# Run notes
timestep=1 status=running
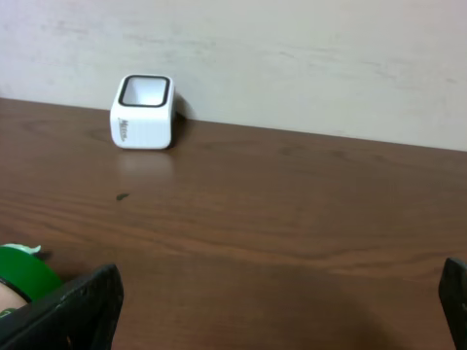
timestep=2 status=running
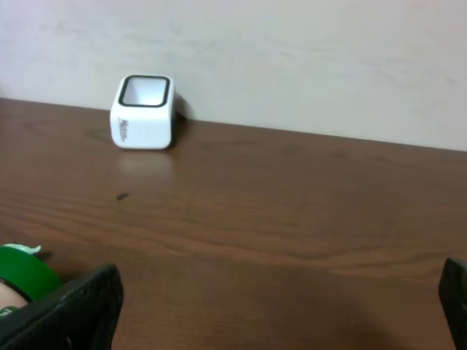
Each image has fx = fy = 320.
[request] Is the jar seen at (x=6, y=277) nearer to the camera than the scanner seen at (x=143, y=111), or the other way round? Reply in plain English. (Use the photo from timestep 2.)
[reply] The scanner seen at (x=143, y=111) and the jar seen at (x=6, y=277) differ in depth, and the closer of them is the jar.
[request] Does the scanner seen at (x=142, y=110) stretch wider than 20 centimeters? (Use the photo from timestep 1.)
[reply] no
